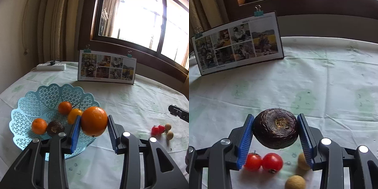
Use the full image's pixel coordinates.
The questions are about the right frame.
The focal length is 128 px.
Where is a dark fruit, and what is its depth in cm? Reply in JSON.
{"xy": [275, 128], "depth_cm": 9.7}
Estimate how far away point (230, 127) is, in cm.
21.8
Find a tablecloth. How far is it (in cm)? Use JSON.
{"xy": [360, 97], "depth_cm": 21.2}
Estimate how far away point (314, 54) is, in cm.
35.7
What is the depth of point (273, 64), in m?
0.359
